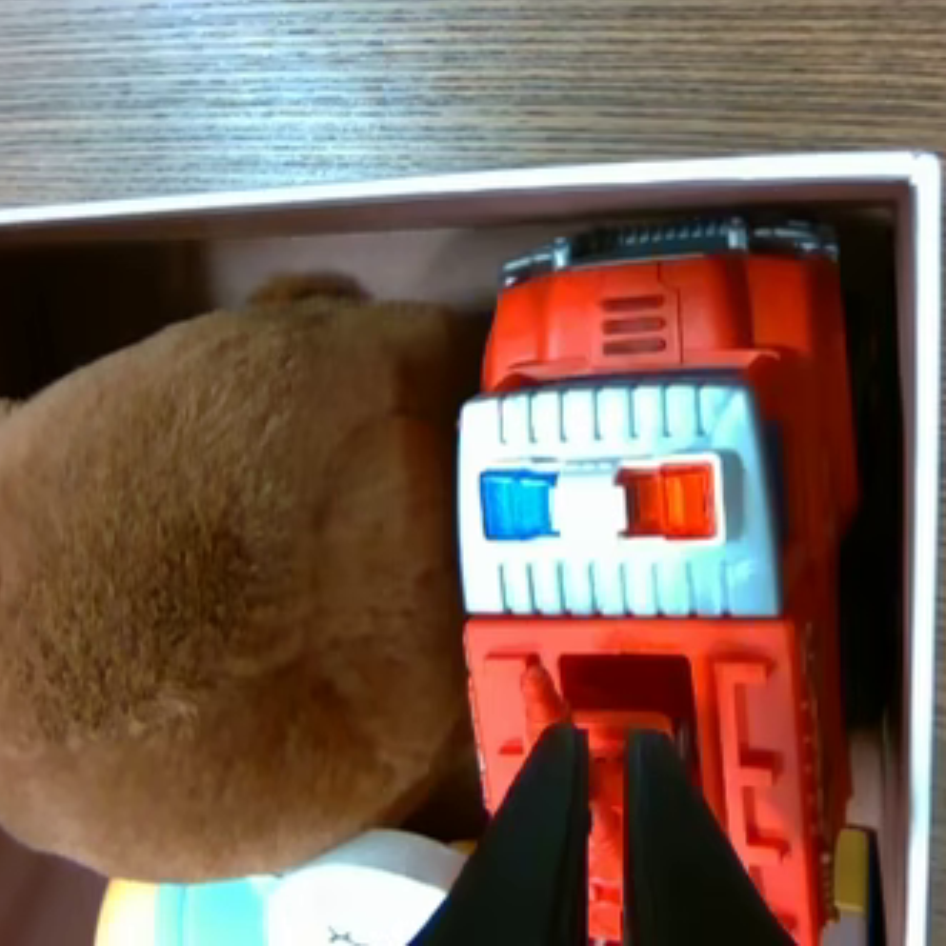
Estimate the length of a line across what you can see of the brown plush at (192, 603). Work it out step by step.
Physical span ≈ 8.0 cm
Endpoints: (191, 879), (195, 322)
Span in the image = sqrt((195 - 191)^2 + (879 - 322)^2) = 557 px
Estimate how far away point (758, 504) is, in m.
0.108
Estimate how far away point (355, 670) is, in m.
0.127
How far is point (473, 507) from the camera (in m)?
0.117
